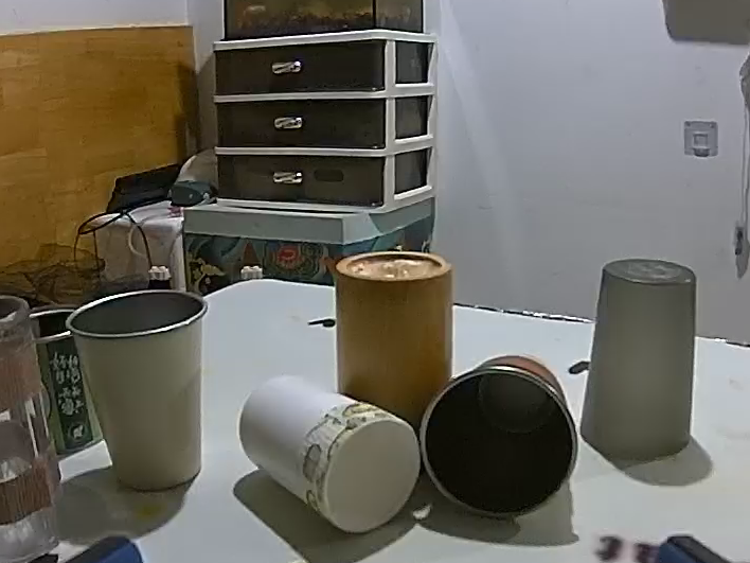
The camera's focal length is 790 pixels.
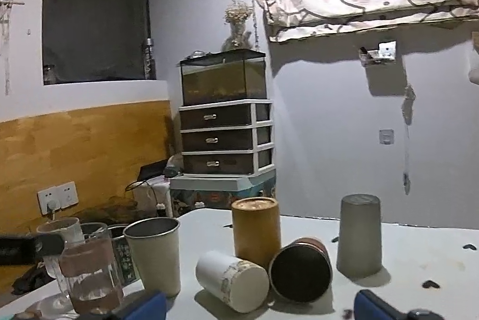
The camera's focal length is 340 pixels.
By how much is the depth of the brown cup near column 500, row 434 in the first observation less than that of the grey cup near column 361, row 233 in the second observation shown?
0.077 m.
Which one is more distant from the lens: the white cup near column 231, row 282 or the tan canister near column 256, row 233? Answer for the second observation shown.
The tan canister.
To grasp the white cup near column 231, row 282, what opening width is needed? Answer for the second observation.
0.060 m.
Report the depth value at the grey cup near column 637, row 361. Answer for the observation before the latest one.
0.471 m.
